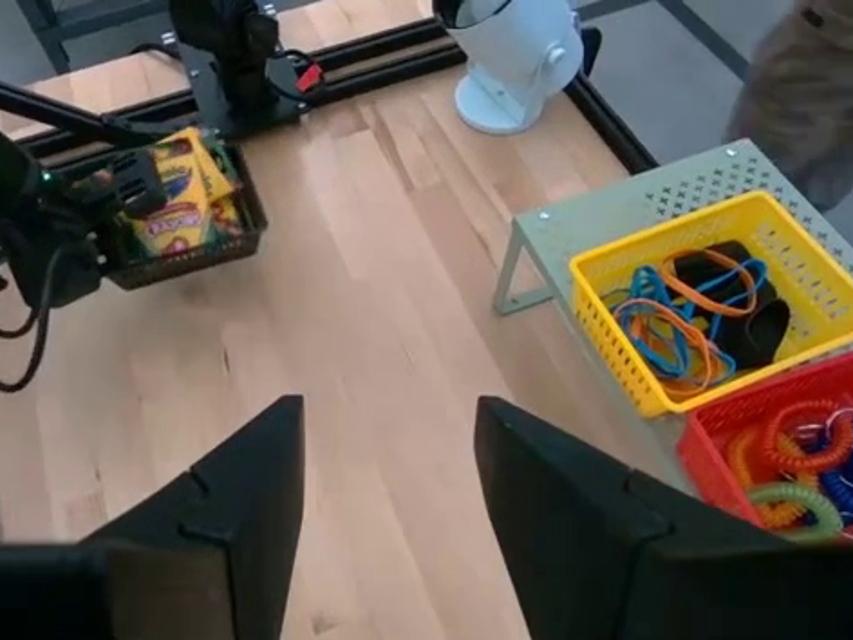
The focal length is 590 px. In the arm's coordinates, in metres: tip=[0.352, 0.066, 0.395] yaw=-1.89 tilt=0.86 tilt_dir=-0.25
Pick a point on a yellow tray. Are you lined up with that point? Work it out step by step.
Yellow tray: at (837, 315)
Spot straight below the gripper: (397, 589)
Offset right in the picture: about 0.287 m
Offset up in the picture: about 0.145 m
Picture right, in the arm's axes = (cos(yaw), sin(yaw)) = (cos(-1.89), sin(-1.89)) = (-0.314, -0.949)
Picture up, in the arm's axes = (-sin(yaw), cos(yaw)) = (0.949, -0.314)
Move = offset right * picture right + offset up * picture up = 0.287 * (-0.314, -0.949) + 0.145 * (0.949, -0.314) = (0.047, -0.318) m
New position = tip + move = (0.352, 0.066) + (0.047, -0.318) = (0.399, -0.252) m
Distance to move = sqrt(0.047^2 + (-0.318)^2) = 0.321 m
Lined up (within 0.02 m)? 0.321 >= 0.02, so no
